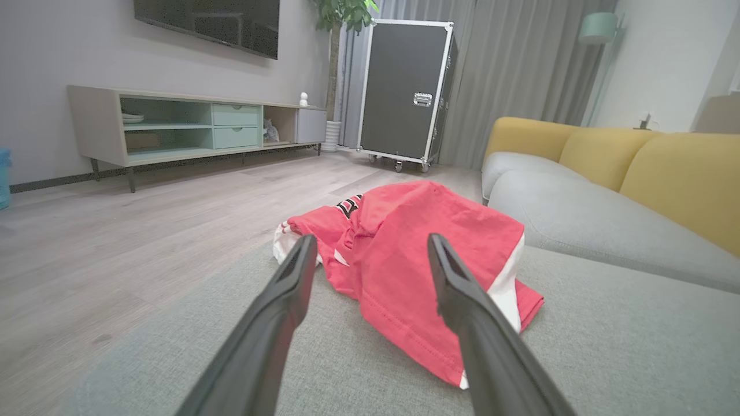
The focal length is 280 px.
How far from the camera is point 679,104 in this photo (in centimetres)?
153.7

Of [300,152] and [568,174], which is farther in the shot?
[300,152]

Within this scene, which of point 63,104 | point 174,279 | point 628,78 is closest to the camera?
point 174,279

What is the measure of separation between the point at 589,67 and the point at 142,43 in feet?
13.03

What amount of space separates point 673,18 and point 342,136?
3295 mm

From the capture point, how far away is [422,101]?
252.5cm

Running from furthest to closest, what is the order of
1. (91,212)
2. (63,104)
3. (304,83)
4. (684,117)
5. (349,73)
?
1. (349,73)
2. (304,83)
3. (684,117)
4. (63,104)
5. (91,212)

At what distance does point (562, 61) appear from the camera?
298.7 cm

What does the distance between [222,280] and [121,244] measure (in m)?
0.99

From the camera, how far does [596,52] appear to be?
2.87 m

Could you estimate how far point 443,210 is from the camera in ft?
1.05

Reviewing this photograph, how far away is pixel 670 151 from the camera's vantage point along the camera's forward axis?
1.12 meters

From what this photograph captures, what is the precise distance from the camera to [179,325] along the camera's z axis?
0.823 feet

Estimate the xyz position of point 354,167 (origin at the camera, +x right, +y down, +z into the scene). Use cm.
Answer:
(-15.2, -51.8, 273.0)

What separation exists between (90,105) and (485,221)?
185.9 centimetres

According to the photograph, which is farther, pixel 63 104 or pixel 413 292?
pixel 63 104

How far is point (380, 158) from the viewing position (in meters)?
3.25

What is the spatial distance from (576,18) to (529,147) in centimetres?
164.7

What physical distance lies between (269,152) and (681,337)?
9.913ft

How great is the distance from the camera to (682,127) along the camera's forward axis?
148.0 cm

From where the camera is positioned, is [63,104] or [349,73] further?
[349,73]

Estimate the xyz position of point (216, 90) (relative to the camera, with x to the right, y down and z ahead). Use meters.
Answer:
(-1.166, -0.990, 2.103)

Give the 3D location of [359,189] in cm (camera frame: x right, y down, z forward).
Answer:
(-8.0, -22.8, 204.0)
